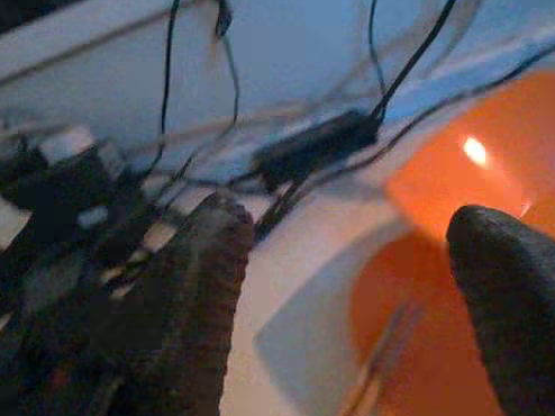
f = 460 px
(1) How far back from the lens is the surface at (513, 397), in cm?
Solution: approximately 7.2 cm
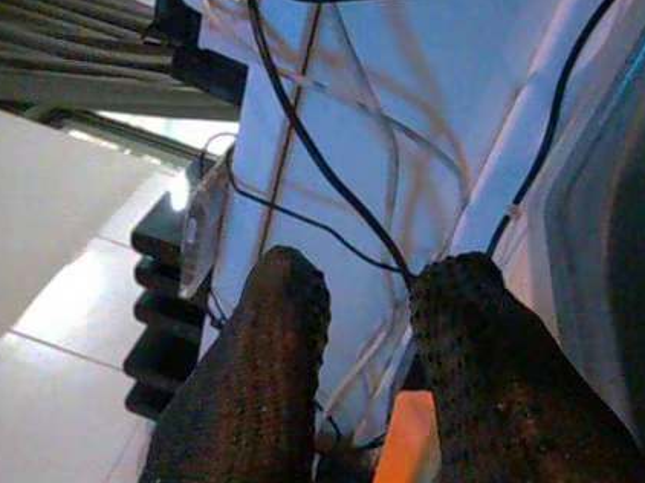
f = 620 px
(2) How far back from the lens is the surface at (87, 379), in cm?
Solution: approximately 100.8 cm
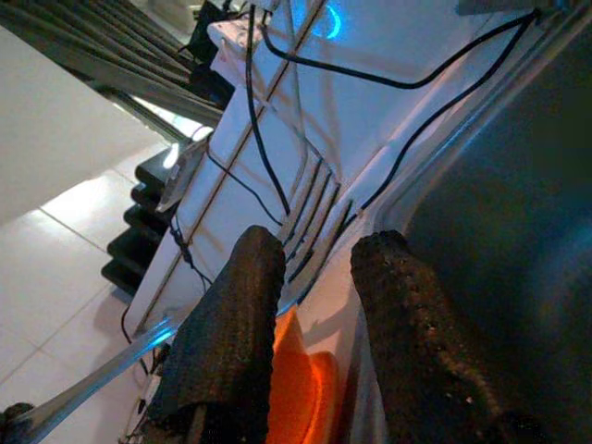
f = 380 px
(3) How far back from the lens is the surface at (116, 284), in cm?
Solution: approximately 85.5 cm
